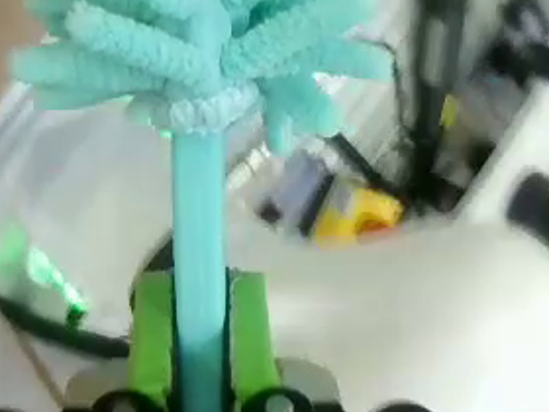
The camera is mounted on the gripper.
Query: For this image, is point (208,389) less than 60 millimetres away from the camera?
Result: no
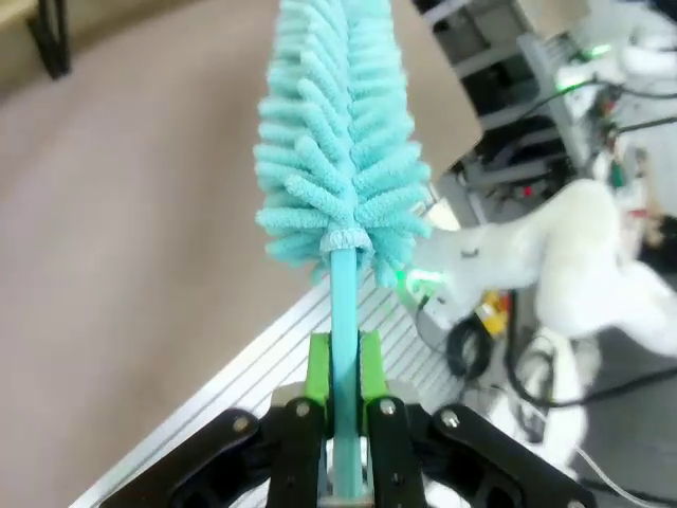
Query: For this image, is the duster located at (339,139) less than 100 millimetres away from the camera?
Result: no
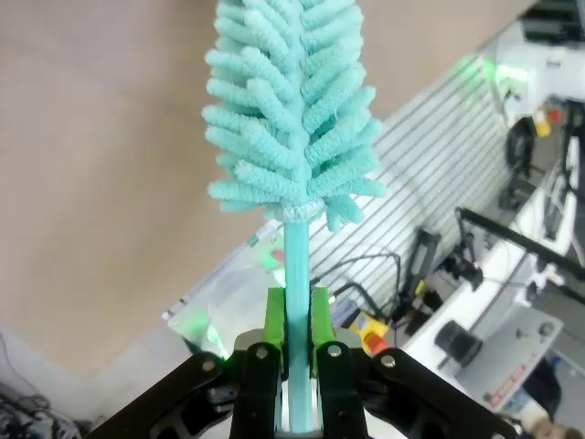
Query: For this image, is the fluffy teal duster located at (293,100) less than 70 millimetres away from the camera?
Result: no
